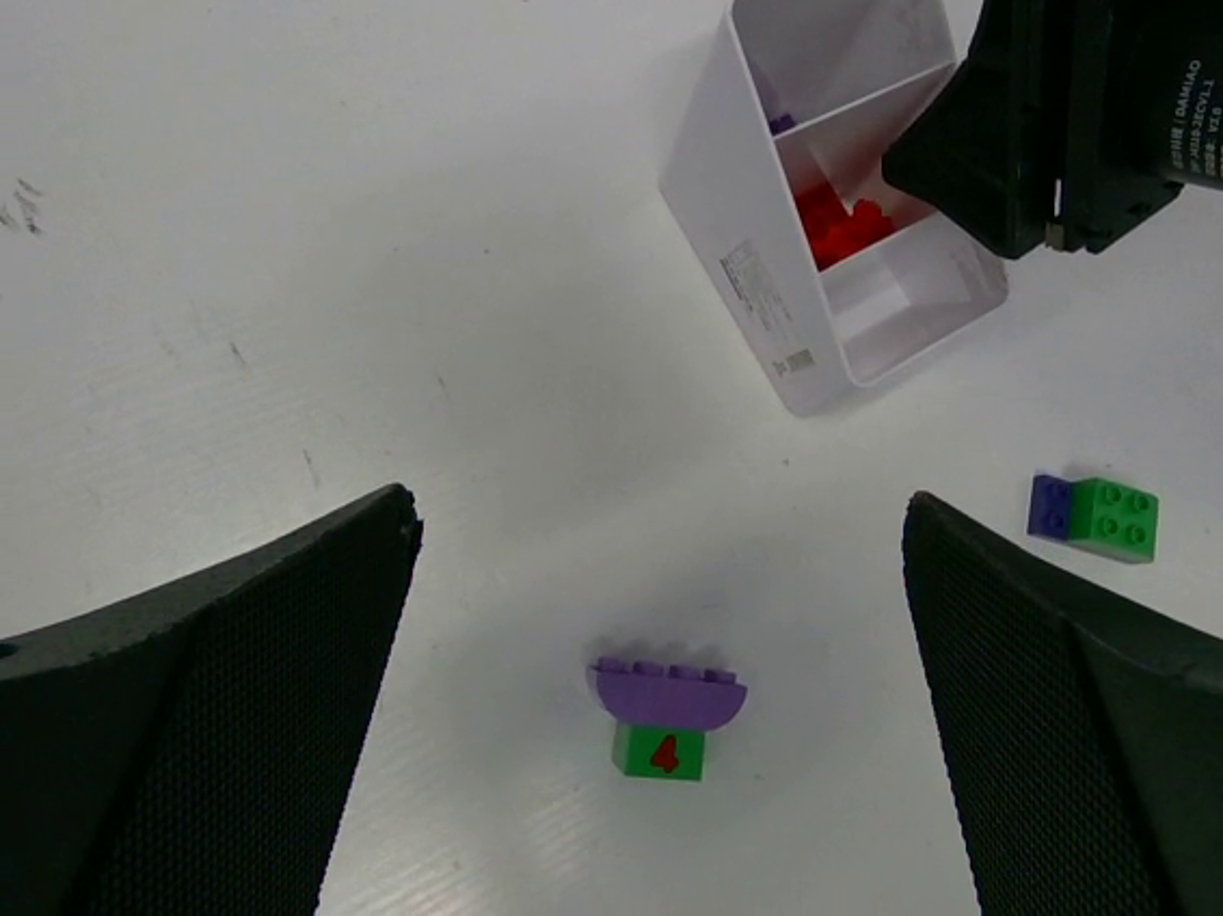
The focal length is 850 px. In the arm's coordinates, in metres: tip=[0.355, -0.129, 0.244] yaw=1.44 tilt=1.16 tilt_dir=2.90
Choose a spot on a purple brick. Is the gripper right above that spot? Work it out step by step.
Purple brick: pixel (1049, 515)
Going straight down, the gripper lands at: (553, 581)
Gap right in the picture ~ 0.244 m
Gap up in the picture ~ 0.037 m
Picture right, in the arm's axes = (cos(yaw), sin(yaw)) = (cos(1.44), sin(1.44)) = (0.130, 0.991)
Picture up, in the arm's axes = (-sin(yaw), cos(yaw)) = (-0.991, 0.130)
Move = gap right * picture right + gap up * picture up = 0.244 * (0.130, 0.991) + 0.037 * (-0.991, 0.130) = (-0.005, 0.247) m
New position = tip + move = (0.355, -0.129) + (-0.005, 0.247) = (0.350, 0.118) m
Distance to move = sqrt((-0.005)**2 + 0.247**2) = 0.247 m
Lined up (within 0.02 m)? 0.247 >= 0.02, so no
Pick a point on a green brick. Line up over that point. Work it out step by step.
Green brick: pixel (1111, 515)
Going straight down, the gripper lands at: (553, 581)
Gap right in the picture ~ 0.267 m
Gap up in the picture ~ 0.036 m
Picture right, in the arm's axes = (cos(yaw), sin(yaw)) = (cos(1.44), sin(1.44)) = (0.130, 0.991)
Picture up, in the arm's axes = (-sin(yaw), cos(yaw)) = (-0.991, 0.130)
Move = gap right * picture right + gap up * picture up = 0.267 * (0.130, 0.991) + 0.036 * (-0.991, 0.130) = (-0.001, 0.269) m
New position = tip + move = (0.355, -0.129) + (-0.001, 0.269) = (0.354, 0.140) m
Distance to move = sqrt((-0.001)**2 + 0.269**2) = 0.269 m
Lined up already (within 0.02 m)? 0.269 >= 0.02, so no
